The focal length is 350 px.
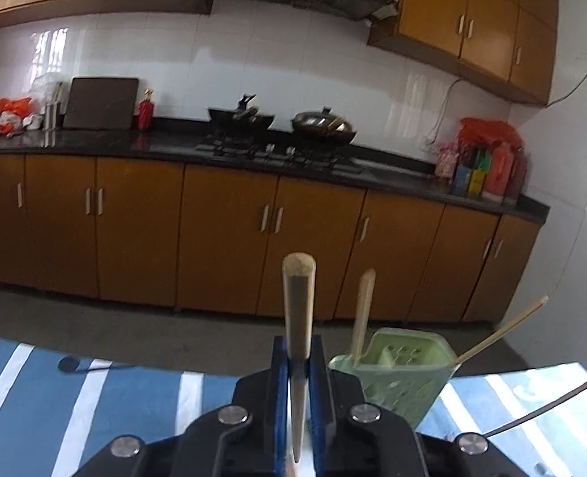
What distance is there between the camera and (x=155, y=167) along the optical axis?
4.147 ft

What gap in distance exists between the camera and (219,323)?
156.4cm

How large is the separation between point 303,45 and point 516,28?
1237 mm

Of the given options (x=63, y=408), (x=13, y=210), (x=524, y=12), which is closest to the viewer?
(x=63, y=408)

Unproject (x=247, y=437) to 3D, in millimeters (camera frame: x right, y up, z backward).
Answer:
(-10, -43, -67)

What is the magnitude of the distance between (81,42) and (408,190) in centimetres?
191.2

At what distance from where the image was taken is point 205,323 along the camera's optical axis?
1544mm

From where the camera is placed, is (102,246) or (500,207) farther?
(500,207)

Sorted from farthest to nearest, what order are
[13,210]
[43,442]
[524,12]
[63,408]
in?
[524,12], [13,210], [63,408], [43,442]

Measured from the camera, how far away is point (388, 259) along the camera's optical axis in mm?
1579

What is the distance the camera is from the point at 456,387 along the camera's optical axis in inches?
19.45

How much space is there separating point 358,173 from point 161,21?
1.329 metres

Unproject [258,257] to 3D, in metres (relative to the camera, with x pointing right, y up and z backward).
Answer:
(-0.148, -0.080, -1.477)

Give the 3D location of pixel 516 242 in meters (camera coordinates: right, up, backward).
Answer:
(1.240, -0.004, -1.658)

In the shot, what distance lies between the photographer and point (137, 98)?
64.81 inches

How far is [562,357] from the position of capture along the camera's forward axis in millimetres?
1357

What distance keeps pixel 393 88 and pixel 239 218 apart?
1.196m

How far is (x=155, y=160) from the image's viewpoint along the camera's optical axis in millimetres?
1253

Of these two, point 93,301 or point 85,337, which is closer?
point 85,337

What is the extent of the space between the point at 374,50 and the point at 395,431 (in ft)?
6.735

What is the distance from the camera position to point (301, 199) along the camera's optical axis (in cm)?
141.0

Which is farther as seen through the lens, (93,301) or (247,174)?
(93,301)

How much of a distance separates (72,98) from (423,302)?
2.183m
